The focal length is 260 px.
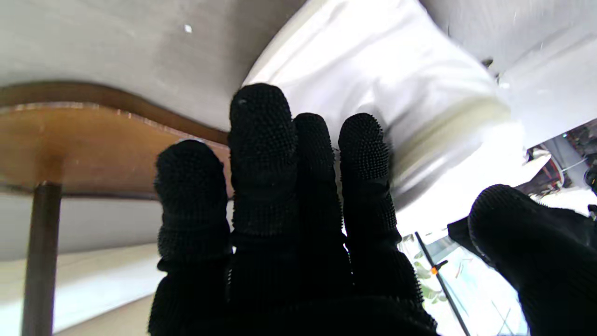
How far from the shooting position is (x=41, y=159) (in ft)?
0.519

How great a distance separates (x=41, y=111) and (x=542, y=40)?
360 mm

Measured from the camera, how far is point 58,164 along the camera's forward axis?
0.167m

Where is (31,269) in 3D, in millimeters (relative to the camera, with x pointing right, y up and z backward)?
(-175, -67, -160)

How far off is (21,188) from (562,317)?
288mm

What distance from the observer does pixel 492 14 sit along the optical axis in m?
0.169

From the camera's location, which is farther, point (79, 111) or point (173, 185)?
point (79, 111)

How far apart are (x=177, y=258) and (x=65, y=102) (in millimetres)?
107

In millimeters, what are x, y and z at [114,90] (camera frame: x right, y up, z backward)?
(-106, 42, -141)

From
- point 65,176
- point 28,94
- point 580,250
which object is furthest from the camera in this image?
point 65,176

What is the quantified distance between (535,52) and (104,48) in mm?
332

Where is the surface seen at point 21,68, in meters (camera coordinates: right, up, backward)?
(-0.132, 0.045, -0.116)

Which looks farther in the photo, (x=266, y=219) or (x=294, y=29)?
(x=294, y=29)

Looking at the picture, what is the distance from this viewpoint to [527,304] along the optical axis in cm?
7.1

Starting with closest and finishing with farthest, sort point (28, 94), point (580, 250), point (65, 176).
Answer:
1. point (580, 250)
2. point (28, 94)
3. point (65, 176)

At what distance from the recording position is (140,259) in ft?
1.252

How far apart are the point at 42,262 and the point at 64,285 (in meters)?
0.218

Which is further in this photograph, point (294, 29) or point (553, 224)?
point (294, 29)

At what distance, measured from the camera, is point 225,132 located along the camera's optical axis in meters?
0.211

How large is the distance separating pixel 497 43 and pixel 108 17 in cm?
25.9

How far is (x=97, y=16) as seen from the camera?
0.353 feet

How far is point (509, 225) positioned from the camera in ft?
0.262

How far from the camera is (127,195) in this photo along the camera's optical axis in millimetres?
228
